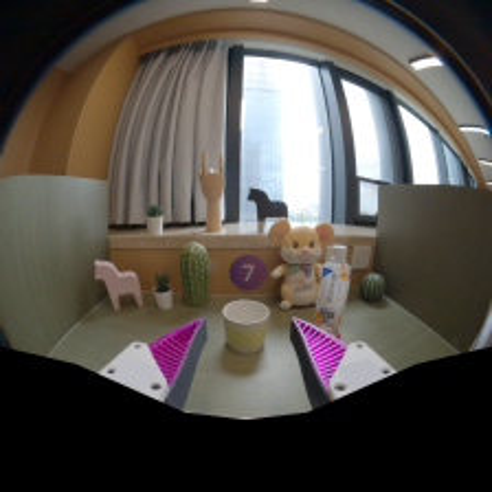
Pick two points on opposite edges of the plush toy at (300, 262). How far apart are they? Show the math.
Real size ≈ 21.9 cm
Edge pixels: (300, 227), (300, 304)
Apparent size = 304 - 227 = 77 px
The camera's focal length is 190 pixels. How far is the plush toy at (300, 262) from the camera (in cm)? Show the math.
Distance from the camera = focal length * real size / apparent size = 190 * 21.9 / 77 = 54.0 cm
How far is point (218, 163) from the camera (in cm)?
86.8
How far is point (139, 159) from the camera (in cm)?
71.5
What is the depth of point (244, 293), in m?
0.621
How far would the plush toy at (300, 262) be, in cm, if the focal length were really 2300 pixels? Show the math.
Distance from the camera = focal length * real size / apparent size = 2300 * 21.9 / 77 = 654.2 cm
